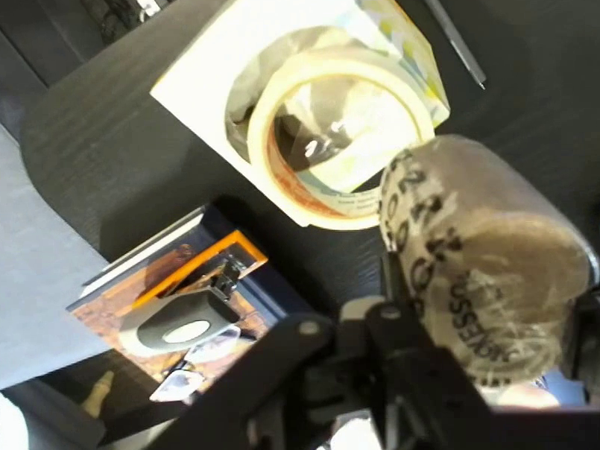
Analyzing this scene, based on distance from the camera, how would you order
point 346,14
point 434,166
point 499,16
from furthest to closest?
point 499,16 → point 346,14 → point 434,166

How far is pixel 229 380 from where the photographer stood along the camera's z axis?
10.4 cm

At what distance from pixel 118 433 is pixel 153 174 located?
1434mm

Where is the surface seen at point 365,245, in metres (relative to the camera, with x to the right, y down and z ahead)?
(0.059, 0.018, 0.488)

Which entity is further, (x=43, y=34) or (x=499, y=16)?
(x=43, y=34)

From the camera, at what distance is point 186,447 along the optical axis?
0.088 meters

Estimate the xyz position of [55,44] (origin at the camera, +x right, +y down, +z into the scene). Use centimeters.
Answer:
(-39.6, -29.7, 96.9)

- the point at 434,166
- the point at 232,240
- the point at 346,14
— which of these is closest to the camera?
the point at 434,166

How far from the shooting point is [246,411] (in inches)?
3.70

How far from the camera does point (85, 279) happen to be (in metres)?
0.936

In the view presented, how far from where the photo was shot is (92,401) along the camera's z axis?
166.1cm

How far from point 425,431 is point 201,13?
0.374 m

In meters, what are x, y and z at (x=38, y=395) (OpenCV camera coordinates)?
(-0.659, 0.438, 1.490)

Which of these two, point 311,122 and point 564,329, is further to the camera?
point 311,122

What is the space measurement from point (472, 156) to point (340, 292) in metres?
0.368

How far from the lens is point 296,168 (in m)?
0.283

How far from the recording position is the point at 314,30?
0.867 feet

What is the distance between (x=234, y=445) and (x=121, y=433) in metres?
1.763

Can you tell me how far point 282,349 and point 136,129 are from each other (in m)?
0.379

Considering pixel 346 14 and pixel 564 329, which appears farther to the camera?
pixel 346 14

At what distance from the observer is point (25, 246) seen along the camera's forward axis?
0.913 metres

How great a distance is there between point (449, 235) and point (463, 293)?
1.5cm

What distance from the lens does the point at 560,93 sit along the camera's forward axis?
1.282 ft
